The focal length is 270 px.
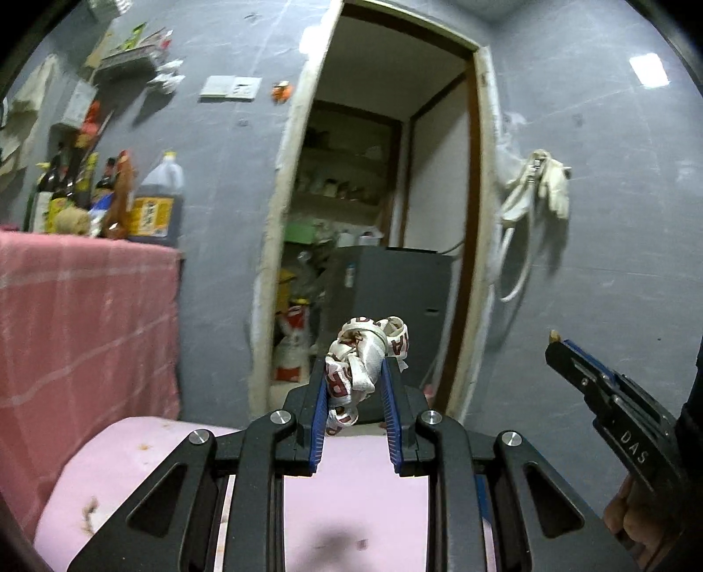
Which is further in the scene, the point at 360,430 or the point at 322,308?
the point at 322,308

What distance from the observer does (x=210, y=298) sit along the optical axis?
628 millimetres

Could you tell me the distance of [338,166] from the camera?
76.10 inches

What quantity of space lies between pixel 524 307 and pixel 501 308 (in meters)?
0.094

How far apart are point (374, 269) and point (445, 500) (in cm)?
109.5

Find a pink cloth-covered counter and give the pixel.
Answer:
(79, 317)

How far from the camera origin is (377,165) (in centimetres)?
198.3

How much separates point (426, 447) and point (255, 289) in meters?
0.662

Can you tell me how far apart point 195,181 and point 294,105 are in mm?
352

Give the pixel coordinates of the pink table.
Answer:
(132, 458)

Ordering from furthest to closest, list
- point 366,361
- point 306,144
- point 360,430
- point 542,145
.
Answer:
point 306,144 > point 360,430 > point 542,145 > point 366,361

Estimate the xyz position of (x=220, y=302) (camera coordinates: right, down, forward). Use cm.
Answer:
(-34.4, 1.5, 63.8)

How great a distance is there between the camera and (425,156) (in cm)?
164.7

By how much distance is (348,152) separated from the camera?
1.908 m

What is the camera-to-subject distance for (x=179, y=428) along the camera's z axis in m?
0.276

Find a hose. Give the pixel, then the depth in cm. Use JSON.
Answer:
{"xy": [530, 242], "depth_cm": 73.4}

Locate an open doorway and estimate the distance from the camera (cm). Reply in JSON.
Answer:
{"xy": [378, 247], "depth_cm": 111.7}

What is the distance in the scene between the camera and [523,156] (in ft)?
2.597

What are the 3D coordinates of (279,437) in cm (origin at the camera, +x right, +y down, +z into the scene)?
(-2.2, 4.1, 6.9)

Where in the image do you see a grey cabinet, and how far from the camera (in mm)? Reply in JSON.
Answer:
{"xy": [396, 299], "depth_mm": 1178}

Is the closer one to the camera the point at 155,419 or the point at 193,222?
the point at 155,419

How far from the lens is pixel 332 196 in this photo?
76.59 inches
